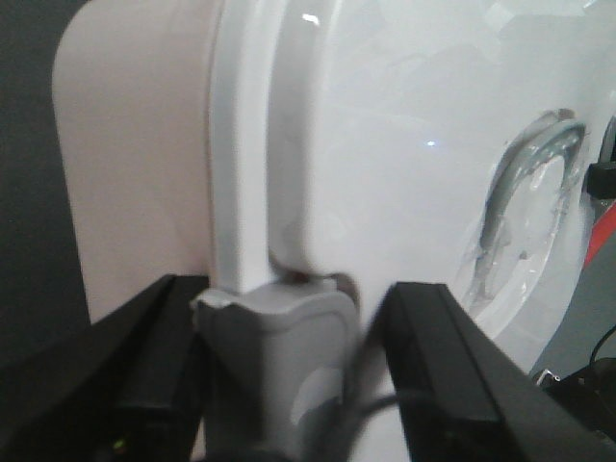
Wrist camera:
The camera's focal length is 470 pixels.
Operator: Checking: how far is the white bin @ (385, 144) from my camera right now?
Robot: 10.3 centimeters, roughly.
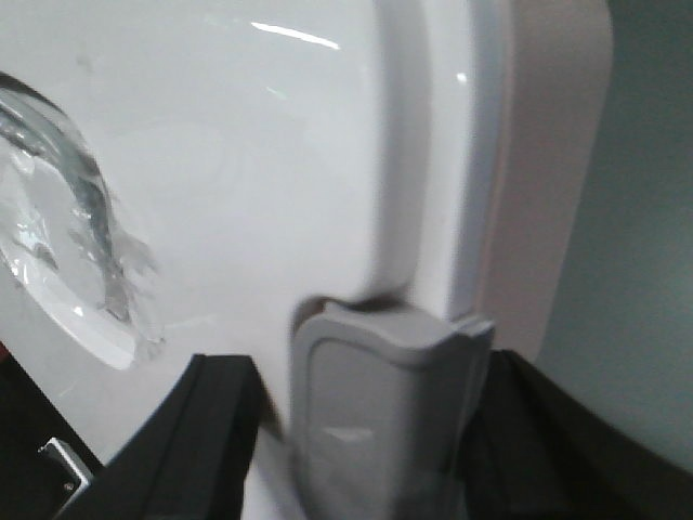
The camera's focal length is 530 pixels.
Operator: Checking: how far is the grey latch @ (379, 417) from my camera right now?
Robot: 8.7 centimeters, roughly.
